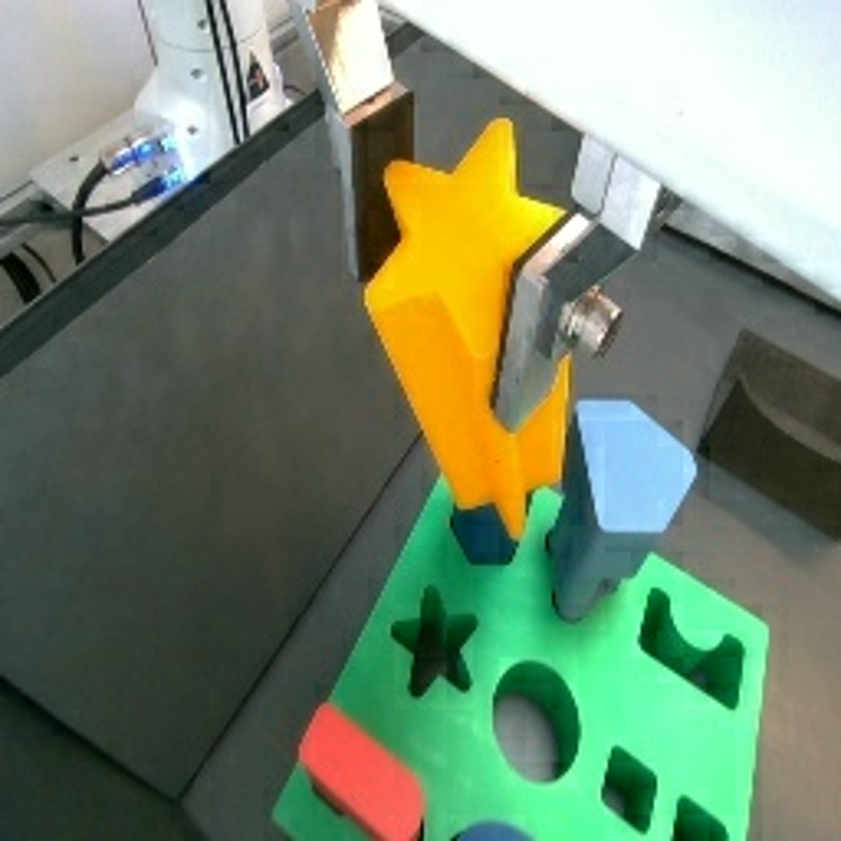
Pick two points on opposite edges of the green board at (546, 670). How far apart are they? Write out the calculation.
Actual size: about 25.1 cm
Edge pixels: (356, 653), (759, 689)
Size in pixels = sqrt((759 - 356)^2 + (689 - 653)^2) = 405 px
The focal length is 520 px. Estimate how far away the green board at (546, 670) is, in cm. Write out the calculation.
Distance = focal length * actual size / size in pixels = 520 * 25.1 / 405 = 32.2 cm
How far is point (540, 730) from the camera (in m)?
0.344
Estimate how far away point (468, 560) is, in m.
0.352
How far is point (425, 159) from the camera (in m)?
0.471
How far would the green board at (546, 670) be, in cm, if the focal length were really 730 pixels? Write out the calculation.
Distance = focal length * actual size / size in pixels = 730 * 25.1 / 405 = 45.2 cm
